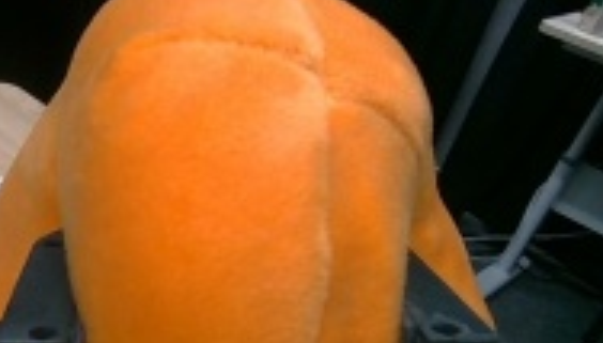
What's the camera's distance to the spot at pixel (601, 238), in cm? 211.3
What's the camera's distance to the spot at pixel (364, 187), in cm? 7.8
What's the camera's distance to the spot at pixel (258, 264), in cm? 7.0
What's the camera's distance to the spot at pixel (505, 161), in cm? 221.8
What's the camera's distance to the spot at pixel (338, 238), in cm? 7.5
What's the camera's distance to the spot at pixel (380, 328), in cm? 7.7
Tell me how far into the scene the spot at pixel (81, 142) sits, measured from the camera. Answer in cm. 7.5
